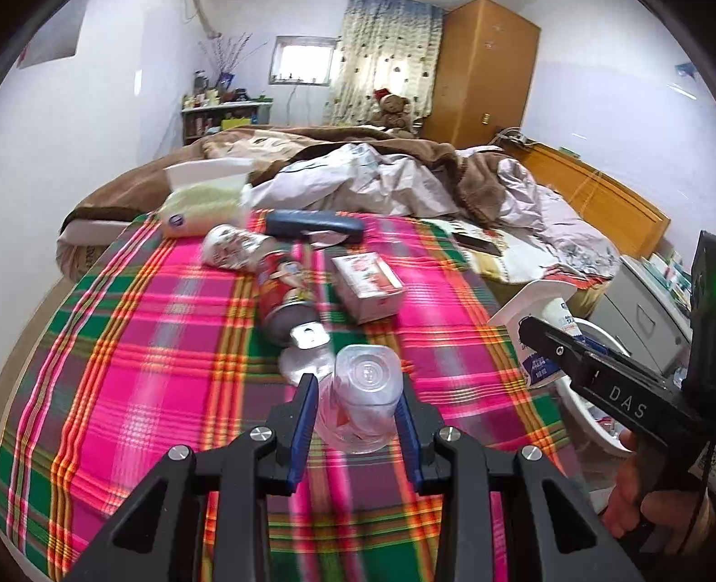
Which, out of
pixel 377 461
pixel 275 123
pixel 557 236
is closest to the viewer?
pixel 377 461

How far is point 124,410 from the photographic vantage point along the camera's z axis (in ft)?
0.486

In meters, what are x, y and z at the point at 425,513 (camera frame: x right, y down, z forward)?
(0.046, 0.146, 0.139)

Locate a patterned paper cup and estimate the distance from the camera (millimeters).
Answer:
(231, 248), 302 millimeters

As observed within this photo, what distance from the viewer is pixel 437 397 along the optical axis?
0.218m

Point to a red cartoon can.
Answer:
[285, 296]

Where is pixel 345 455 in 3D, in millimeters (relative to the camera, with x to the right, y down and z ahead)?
(-8, 112, 169)

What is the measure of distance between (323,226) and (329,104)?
92.15 inches

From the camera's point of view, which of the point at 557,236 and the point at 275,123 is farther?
the point at 275,123

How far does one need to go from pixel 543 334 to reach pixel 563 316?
3.0 centimetres

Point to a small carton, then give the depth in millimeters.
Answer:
(369,287), 268 millimeters

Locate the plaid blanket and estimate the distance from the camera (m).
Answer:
(154, 360), 0.193 m

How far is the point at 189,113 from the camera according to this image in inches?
65.11

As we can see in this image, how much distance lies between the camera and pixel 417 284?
34.3 cm

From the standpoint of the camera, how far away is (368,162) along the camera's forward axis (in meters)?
0.726

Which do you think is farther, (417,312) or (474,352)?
(417,312)

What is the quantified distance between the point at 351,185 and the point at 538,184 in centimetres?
140.8

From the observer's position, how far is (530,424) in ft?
0.666

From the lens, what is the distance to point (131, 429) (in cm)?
14.0

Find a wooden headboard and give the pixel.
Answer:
[599, 196]

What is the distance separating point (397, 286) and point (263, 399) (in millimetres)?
164

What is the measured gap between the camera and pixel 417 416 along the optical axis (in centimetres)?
8.5

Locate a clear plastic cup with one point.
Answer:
[365,396]
